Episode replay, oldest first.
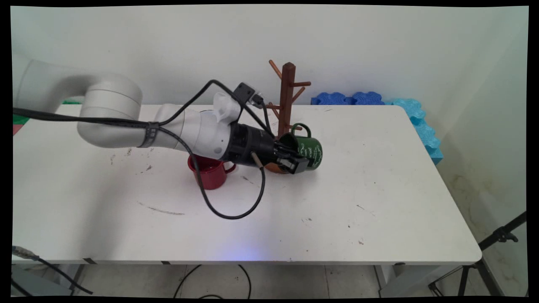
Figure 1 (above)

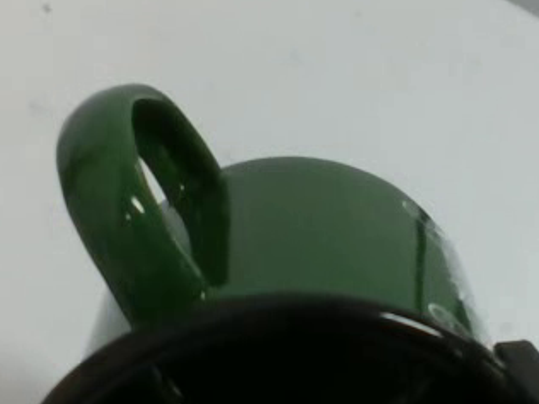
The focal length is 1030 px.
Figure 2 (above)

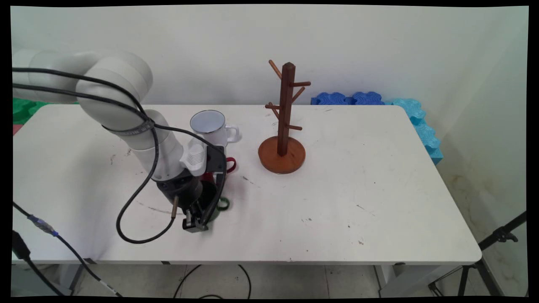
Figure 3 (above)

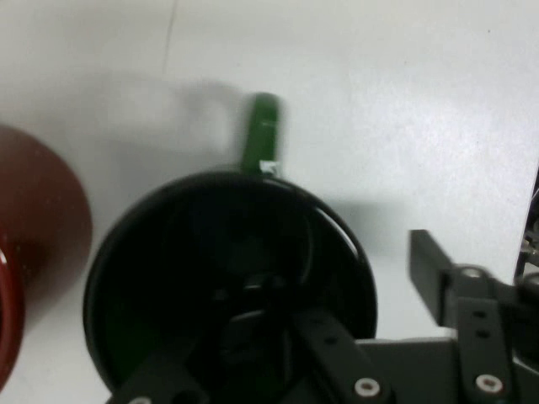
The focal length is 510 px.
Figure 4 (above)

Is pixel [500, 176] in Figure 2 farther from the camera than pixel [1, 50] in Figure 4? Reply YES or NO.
YES.
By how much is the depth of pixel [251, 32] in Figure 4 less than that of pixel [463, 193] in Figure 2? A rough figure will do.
28 centimetres.
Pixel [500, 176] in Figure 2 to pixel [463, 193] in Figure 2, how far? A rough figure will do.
3 centimetres.
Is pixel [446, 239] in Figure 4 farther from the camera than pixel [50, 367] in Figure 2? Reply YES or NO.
NO.
